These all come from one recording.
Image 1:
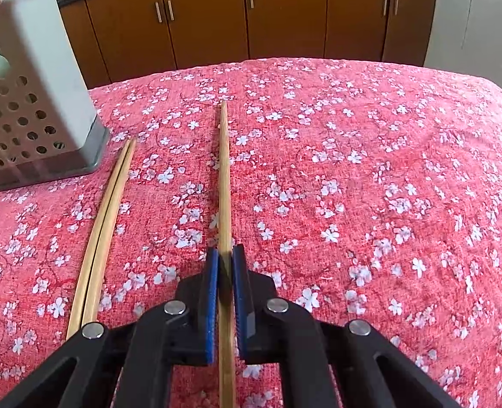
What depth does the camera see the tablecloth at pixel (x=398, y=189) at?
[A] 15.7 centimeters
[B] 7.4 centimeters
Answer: A
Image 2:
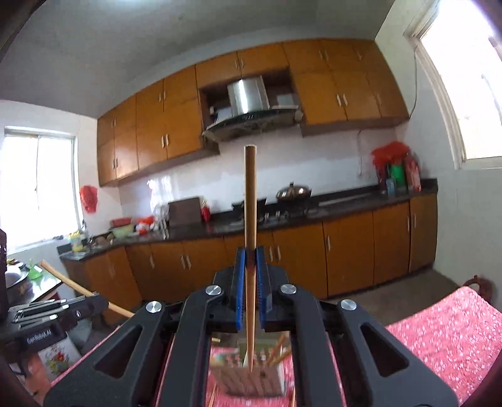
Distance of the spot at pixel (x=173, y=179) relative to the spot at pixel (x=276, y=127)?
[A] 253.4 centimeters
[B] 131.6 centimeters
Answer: B
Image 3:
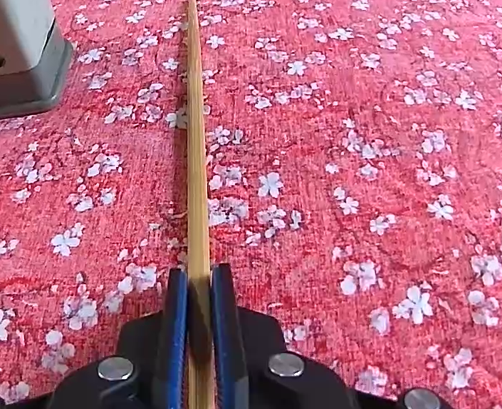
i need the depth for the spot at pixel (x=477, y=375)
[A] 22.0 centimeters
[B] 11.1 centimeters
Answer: B
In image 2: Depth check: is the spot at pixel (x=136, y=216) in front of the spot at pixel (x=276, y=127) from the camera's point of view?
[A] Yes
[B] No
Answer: B
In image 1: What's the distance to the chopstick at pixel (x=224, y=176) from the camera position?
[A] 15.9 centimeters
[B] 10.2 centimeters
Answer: A
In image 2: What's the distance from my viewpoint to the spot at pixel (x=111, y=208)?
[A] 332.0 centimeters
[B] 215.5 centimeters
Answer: B
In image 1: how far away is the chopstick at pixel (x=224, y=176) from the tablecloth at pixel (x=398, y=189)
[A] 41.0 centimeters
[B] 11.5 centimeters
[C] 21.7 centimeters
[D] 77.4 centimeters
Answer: B
